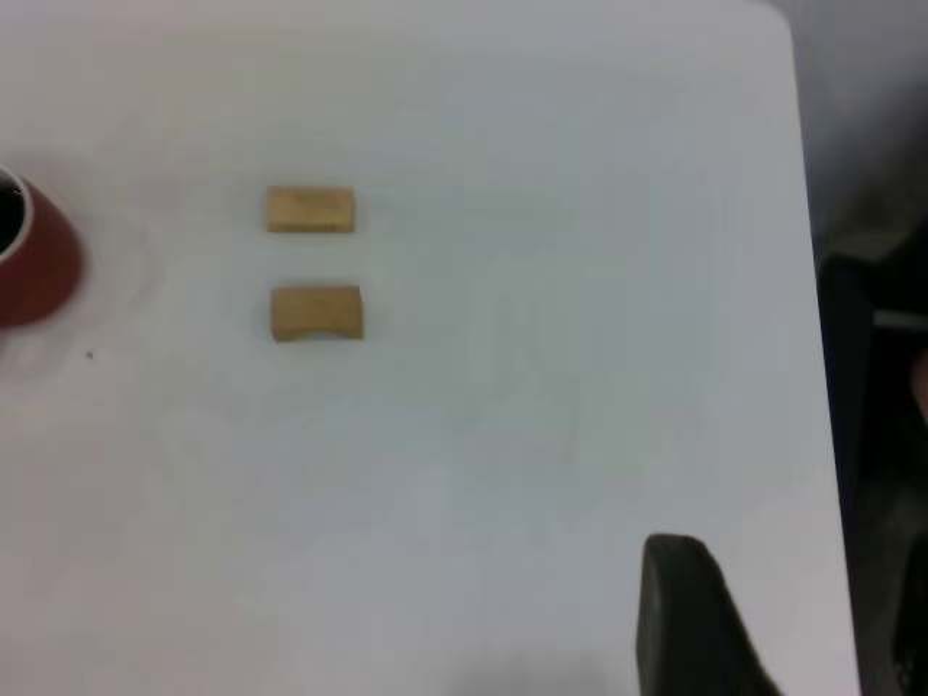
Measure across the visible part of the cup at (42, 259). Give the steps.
Actual size: about 8.8 cm
Edge pixels: (42, 193), (42, 319)
Size in pixels = 319 - 193 = 126 px
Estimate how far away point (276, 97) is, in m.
0.677
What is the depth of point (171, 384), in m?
0.601
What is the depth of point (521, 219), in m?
0.661
